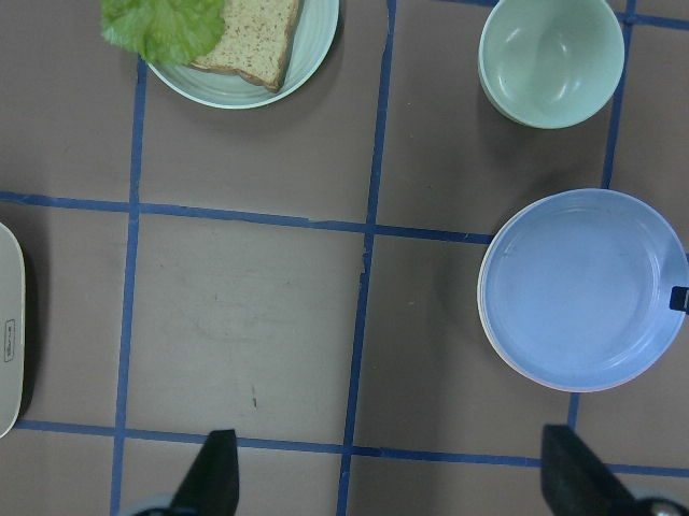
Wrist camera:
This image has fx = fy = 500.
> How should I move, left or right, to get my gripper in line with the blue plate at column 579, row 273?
Right.
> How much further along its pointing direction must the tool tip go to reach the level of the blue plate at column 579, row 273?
0.364 m.
